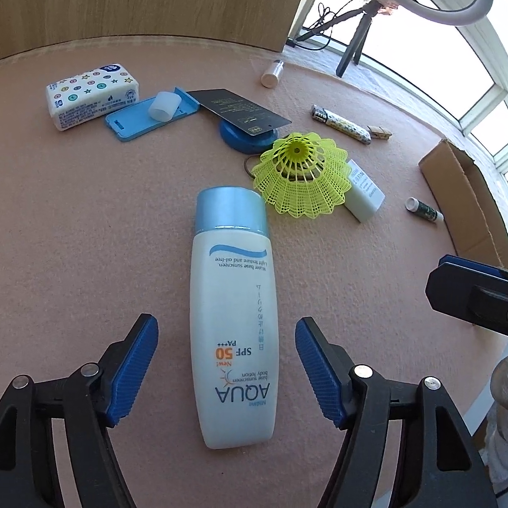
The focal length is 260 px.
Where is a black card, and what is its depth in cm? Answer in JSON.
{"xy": [242, 110], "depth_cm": 24.2}
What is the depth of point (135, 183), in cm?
20.1
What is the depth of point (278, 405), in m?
0.160
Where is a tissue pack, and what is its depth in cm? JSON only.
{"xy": [92, 95], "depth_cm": 18.4}
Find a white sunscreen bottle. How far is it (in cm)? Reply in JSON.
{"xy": [232, 300], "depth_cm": 13.6}
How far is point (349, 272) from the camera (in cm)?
21.8
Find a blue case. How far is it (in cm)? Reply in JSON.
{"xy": [150, 116], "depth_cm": 22.0}
